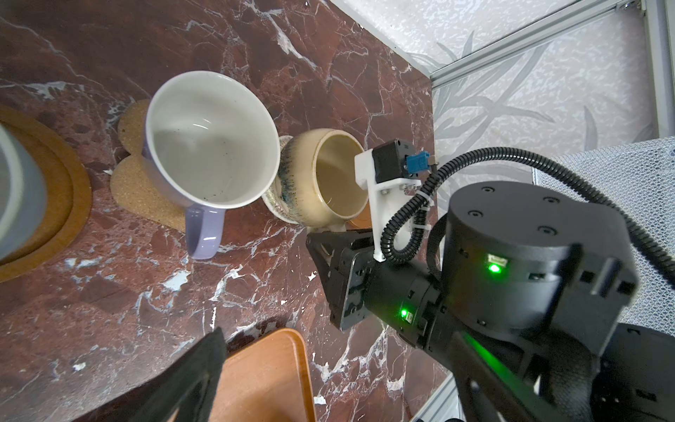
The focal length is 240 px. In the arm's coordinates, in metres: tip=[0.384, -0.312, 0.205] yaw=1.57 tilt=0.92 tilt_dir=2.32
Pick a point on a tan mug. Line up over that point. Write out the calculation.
Tan mug: pixel (313, 189)
Spot straight below the gripper: (197, 282)
Gap right in the image ~ 0.066 m
Gap up in the image ~ 0.081 m
Image right, in the arm's axes = (cos(yaw), sin(yaw)) = (cos(1.57), sin(1.57)) = (0.001, 1.000)
Image up, in the arm's axes = (-sin(yaw), cos(yaw)) = (-1.000, 0.001)
Move = gap right * image right + gap up * image up = 0.066 * (0.001, 1.000) + 0.081 * (-1.000, 0.001) = (-0.081, 0.066) m
New position = tip + move = (0.384, -0.312) + (-0.081, 0.066) = (0.303, -0.246) m
Length of the move = sqrt((-0.081)**2 + 0.066**2) = 0.104 m
Lined up already (within 0.02 m)? 0.104 >= 0.02, so no
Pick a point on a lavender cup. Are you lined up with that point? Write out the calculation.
Lavender cup: pixel (212, 151)
Spot straight below the gripper: (197, 282)
Gap right in the image ~ 0.004 m
Gap up in the image ~ 0.121 m
Image right, in the arm's axes = (cos(yaw), sin(yaw)) = (cos(1.57), sin(1.57)) = (0.001, 1.000)
Image up, in the arm's axes = (-sin(yaw), cos(yaw)) = (-1.000, 0.001)
Move = gap right * image right + gap up * image up = 0.004 * (0.001, 1.000) + 0.121 * (-1.000, 0.001) = (-0.121, 0.004) m
New position = tip + move = (0.384, -0.312) + (-0.121, 0.004) = (0.263, -0.308) m
Length of the move = sqrt((-0.121)**2 + 0.004**2) = 0.121 m
Lined up (within 0.02 m)? 0.121 >= 0.02, so no
